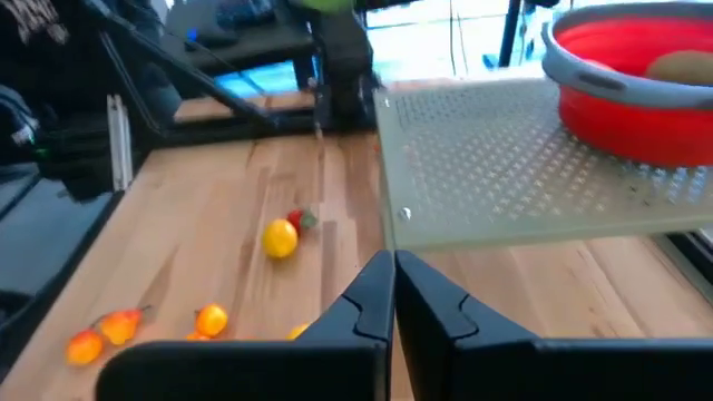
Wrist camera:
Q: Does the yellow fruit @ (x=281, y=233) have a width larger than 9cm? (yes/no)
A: No
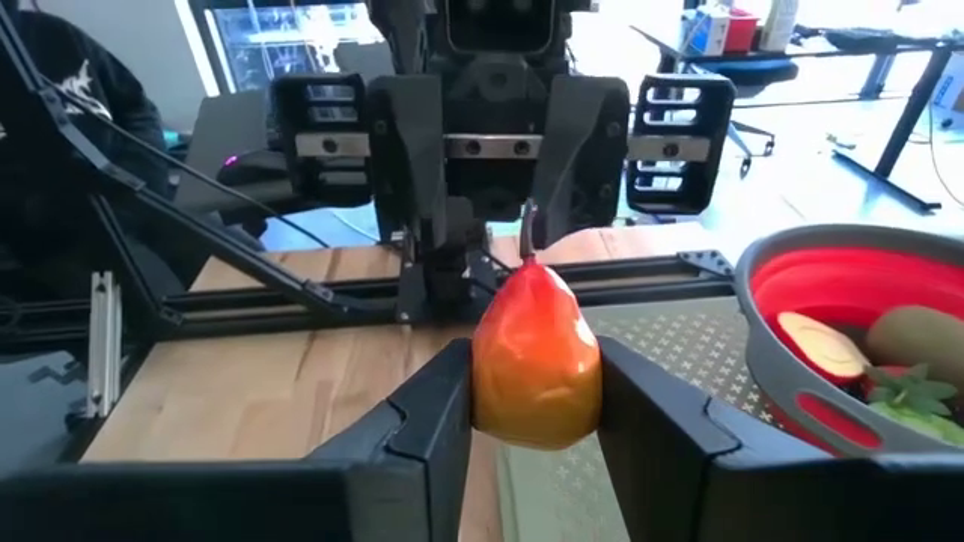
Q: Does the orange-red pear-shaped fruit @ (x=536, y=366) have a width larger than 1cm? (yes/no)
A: Yes
